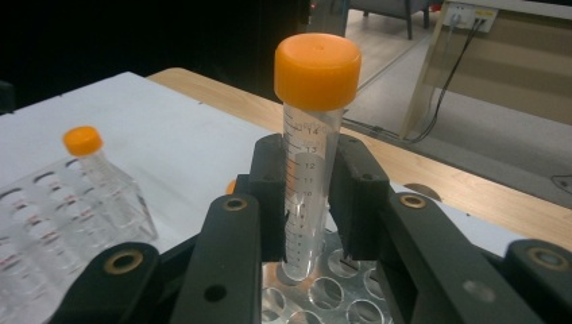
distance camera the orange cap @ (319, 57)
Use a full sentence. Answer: The camera sees the orange cap @ (319, 57) at a depth of 5.9 centimetres.
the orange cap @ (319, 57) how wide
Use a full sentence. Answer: The orange cap @ (319, 57) has a width of 1.8 centimetres.
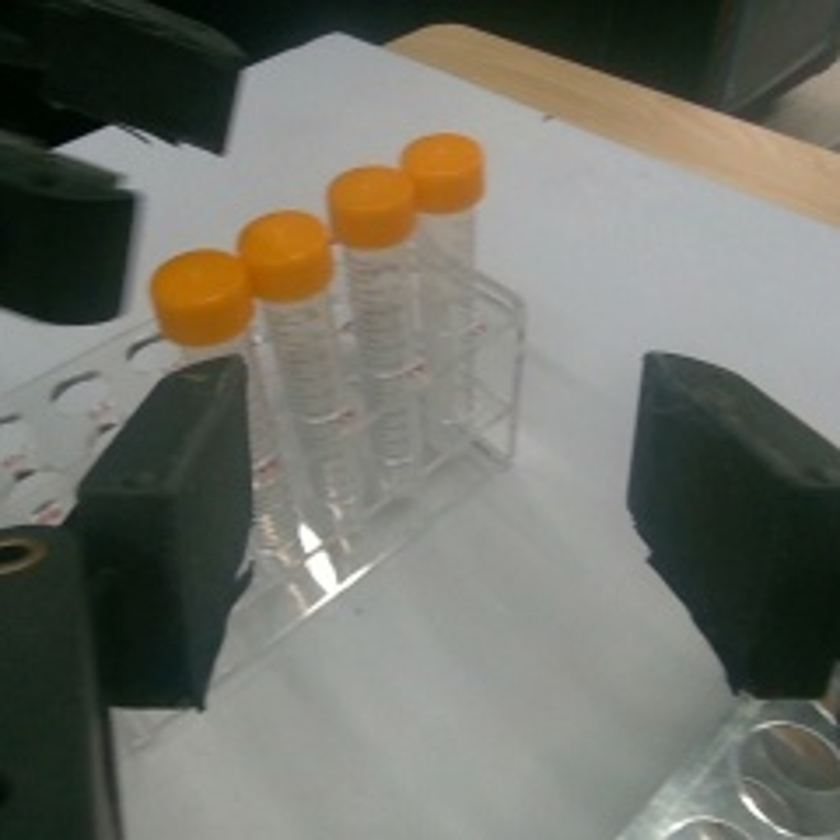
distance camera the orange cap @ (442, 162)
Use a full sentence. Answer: The camera sees the orange cap @ (442, 162) at a depth of 18.5 centimetres.
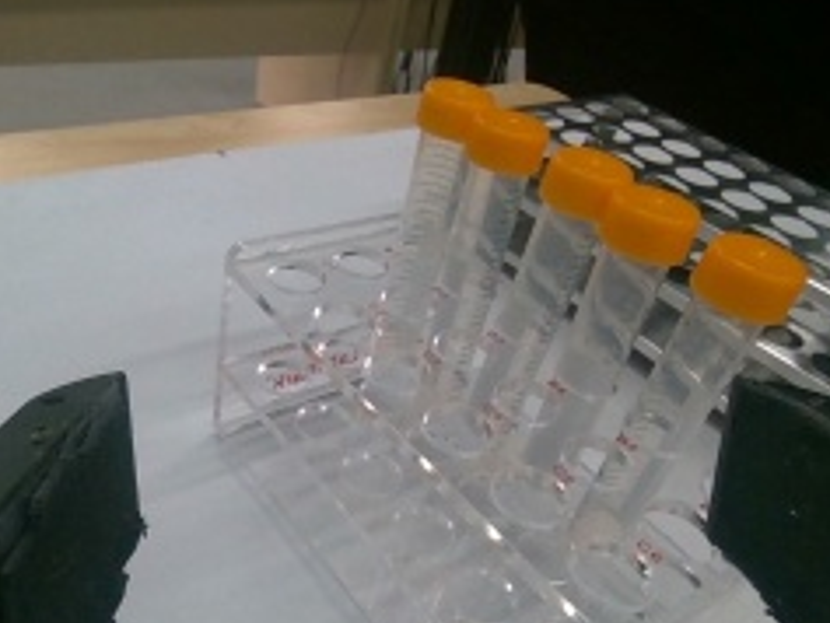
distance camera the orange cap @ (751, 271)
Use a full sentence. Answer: The camera sees the orange cap @ (751, 271) at a depth of 15.5 centimetres.
